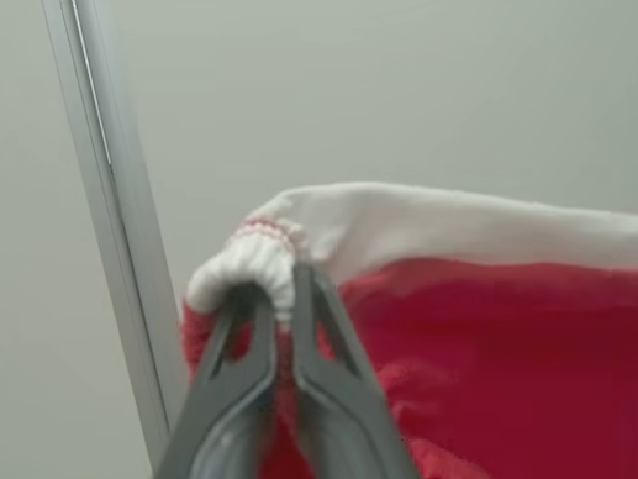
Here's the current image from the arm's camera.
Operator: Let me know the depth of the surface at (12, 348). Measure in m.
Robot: ~0.605 m
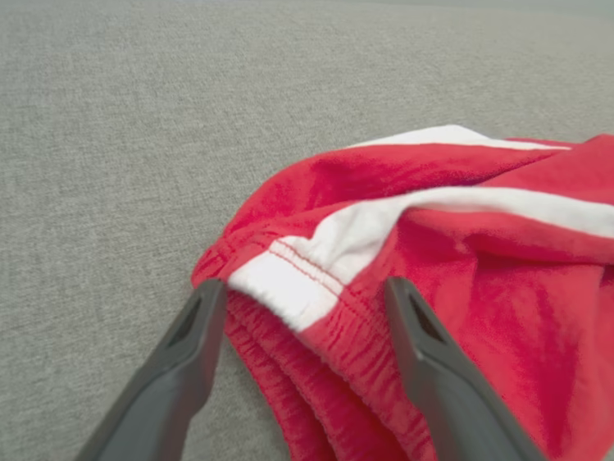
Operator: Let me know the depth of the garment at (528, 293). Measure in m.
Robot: ~0.125 m
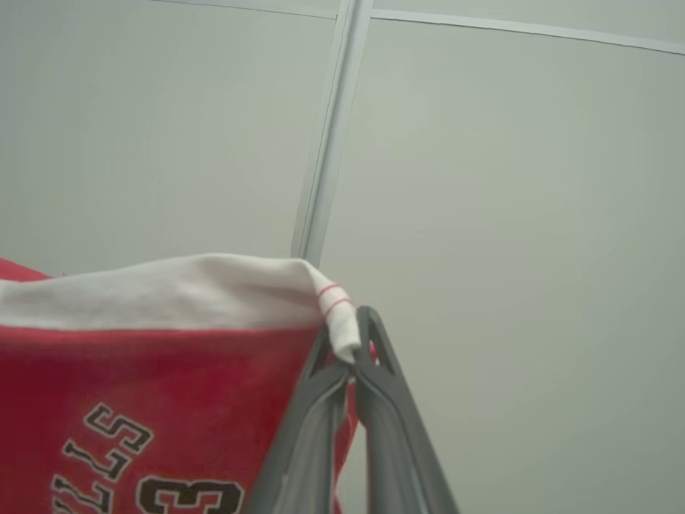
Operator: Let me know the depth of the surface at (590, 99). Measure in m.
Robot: ~0.654 m
